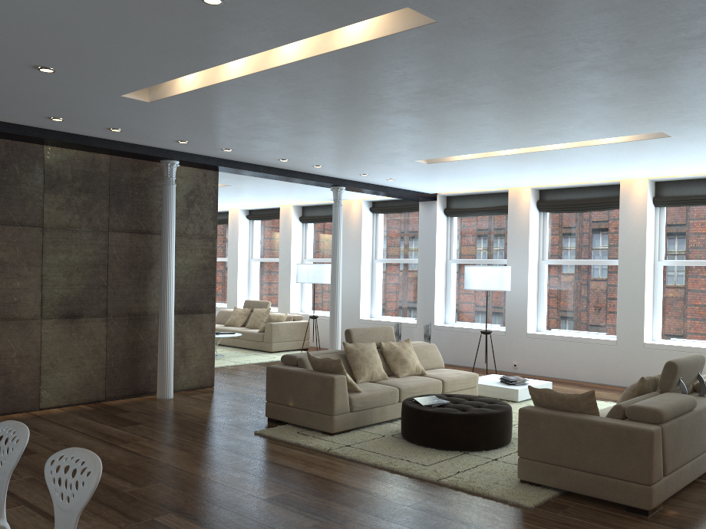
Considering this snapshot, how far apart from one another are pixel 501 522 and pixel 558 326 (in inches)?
273

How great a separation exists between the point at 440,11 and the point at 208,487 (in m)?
3.58

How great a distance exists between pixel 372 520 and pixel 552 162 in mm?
5478

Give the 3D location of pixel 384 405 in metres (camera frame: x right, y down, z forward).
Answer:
(0.32, 1.45, 7.00)

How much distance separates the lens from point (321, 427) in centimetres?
655

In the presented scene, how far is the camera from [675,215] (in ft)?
31.8

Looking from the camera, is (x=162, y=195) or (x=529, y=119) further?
(x=162, y=195)

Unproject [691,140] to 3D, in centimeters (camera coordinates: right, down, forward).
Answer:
(342, -125, 684)

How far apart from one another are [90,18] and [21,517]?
121 inches

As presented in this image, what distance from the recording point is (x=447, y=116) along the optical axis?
238 inches

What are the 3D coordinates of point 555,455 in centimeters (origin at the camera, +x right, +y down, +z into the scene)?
(147, 139, 491)

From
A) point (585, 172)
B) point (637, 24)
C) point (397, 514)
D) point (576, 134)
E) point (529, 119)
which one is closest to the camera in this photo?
point (637, 24)

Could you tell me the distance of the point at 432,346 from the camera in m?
8.70

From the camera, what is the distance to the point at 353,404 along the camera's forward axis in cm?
666

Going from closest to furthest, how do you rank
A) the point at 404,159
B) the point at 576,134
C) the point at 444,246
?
the point at 576,134
the point at 404,159
the point at 444,246

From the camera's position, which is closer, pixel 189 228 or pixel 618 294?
pixel 189 228

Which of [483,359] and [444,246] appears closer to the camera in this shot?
[483,359]

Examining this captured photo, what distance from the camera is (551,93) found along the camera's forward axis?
206 inches

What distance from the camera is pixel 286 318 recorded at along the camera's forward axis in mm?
13496

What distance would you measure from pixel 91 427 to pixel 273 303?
8899 millimetres

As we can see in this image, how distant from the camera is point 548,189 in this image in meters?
11.0

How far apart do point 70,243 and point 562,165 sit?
19.6ft

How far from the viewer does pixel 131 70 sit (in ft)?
16.2
